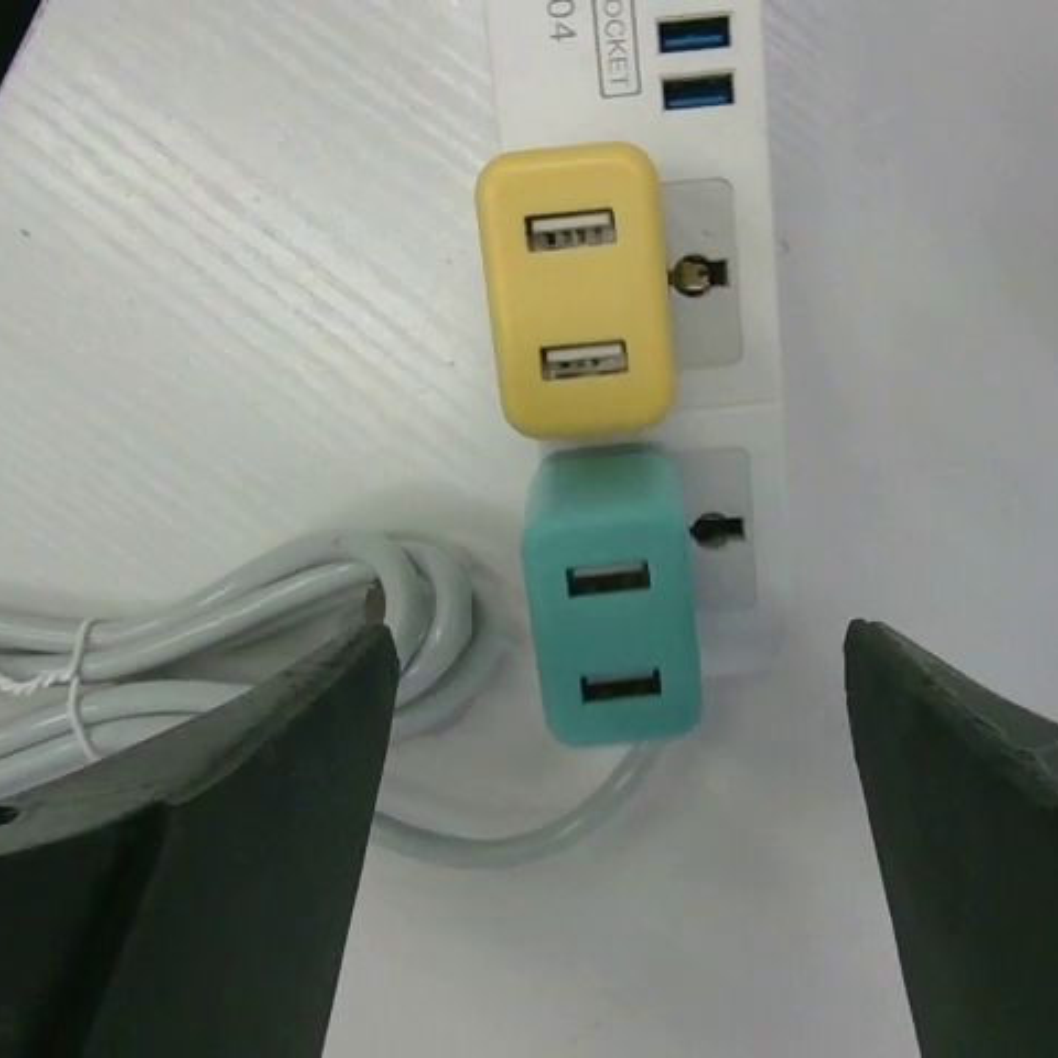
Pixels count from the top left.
[request] need width of the yellow plug near [569, 199]
[1] 1.4 centimeters
[2] 2.5 centimeters
[reply] [2] 2.5 centimeters
[request] closest to cam between the yellow plug near [569, 199] and the white power strip?
[1] the white power strip
[2] the yellow plug
[reply] [2] the yellow plug
[request] Please tell me how long the yellow plug near [569, 199] is.
[1] 2.6 centimeters
[2] 1.7 centimeters
[3] 3.9 centimeters
[reply] [3] 3.9 centimeters
